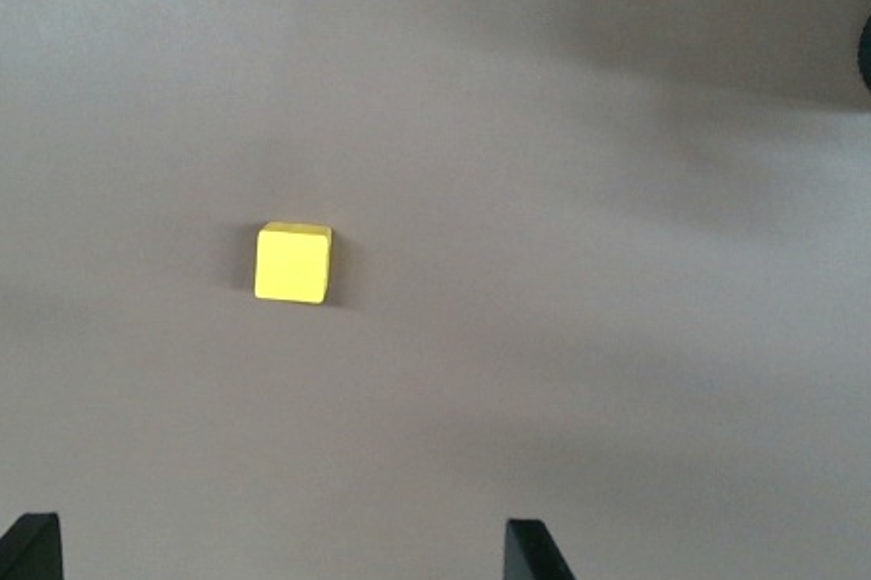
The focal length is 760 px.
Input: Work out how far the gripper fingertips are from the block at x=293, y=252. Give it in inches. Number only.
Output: 14.9
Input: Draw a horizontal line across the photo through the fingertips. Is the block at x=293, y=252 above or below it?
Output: above
